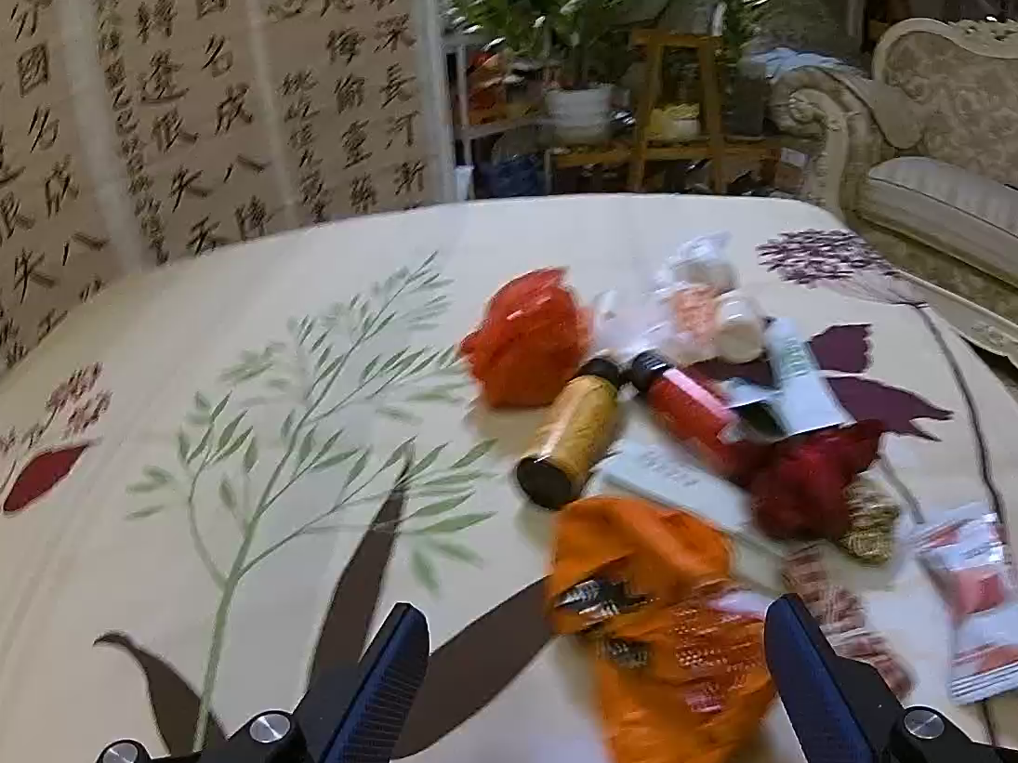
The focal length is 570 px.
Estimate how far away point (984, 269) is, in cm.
119.4
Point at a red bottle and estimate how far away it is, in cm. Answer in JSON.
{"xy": [688, 406], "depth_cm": 21.2}
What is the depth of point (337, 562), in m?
0.181
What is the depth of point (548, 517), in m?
0.197
